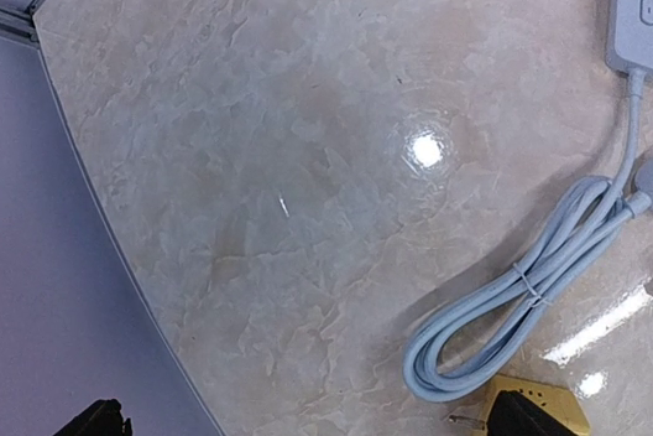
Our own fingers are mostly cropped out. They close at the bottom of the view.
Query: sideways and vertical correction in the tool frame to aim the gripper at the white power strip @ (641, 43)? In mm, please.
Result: right 207 and up 91
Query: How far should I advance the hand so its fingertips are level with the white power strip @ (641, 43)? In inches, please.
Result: 6.2
